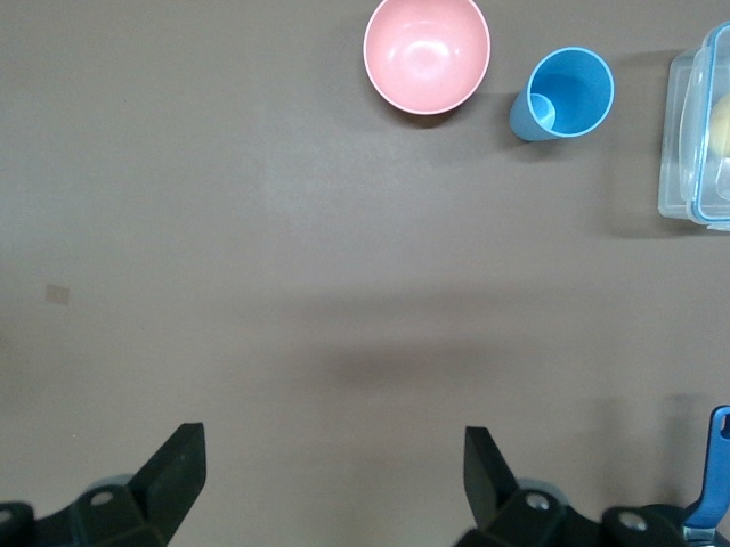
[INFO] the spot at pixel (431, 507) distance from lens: 593 millimeters
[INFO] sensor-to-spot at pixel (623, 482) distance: 582 millimeters
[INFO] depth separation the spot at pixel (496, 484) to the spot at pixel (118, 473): 483 millimeters
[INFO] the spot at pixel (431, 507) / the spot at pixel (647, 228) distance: 456 millimeters
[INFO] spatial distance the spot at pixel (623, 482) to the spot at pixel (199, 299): 608 millimeters
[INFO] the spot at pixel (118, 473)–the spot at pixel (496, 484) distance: 649 millimeters
